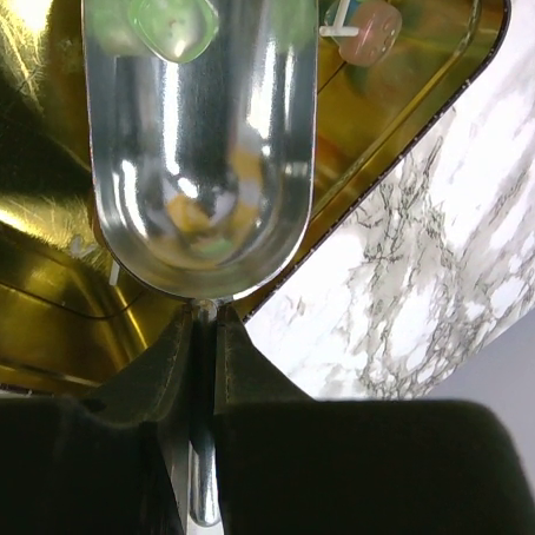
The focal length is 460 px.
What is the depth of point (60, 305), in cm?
15.7
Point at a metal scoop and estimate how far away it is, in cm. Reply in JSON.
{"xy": [200, 146], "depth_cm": 13.0}
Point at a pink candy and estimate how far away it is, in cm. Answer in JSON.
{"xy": [372, 31], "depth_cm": 15.2}
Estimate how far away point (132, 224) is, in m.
0.13
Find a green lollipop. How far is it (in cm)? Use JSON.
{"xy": [172, 17], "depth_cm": 12.0}
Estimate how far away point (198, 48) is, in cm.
12.4
